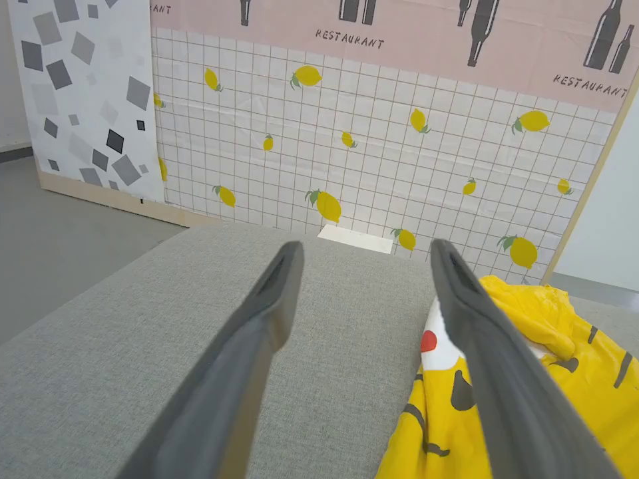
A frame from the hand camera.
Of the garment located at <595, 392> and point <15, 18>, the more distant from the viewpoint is point <15, 18>.
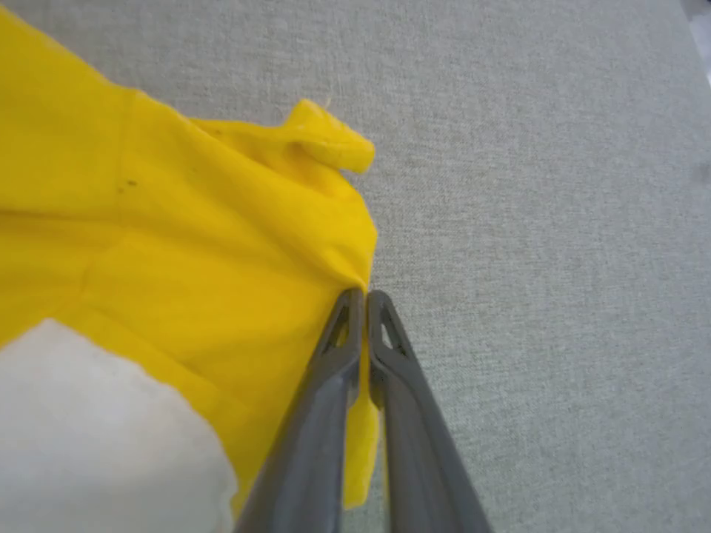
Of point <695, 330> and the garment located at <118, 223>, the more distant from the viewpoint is point <695, 330>.
